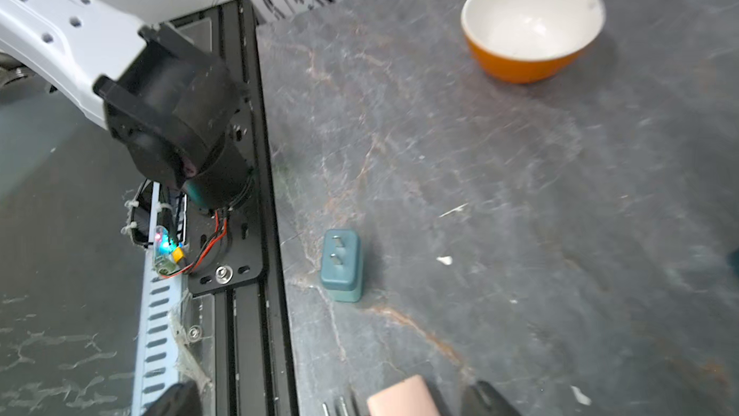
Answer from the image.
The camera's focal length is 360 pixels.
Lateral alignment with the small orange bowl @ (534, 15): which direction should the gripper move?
Right

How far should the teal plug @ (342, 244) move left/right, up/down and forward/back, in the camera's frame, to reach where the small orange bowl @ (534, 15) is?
20.0 cm right, 20.4 cm up, 10.1 cm forward

